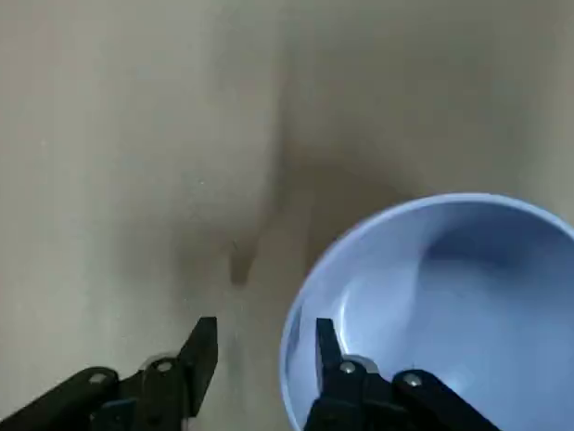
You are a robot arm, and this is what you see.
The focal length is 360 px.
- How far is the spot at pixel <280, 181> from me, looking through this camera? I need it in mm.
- I'd estimate 183 mm.
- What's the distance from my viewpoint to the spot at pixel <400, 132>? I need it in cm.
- Somewhere near 18.0 cm.
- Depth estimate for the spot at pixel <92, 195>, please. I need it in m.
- The depth is 0.183 m.
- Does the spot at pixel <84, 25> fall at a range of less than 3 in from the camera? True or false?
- False.
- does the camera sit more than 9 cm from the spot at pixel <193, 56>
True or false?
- True.
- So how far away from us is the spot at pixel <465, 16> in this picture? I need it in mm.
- I'd estimate 172 mm.
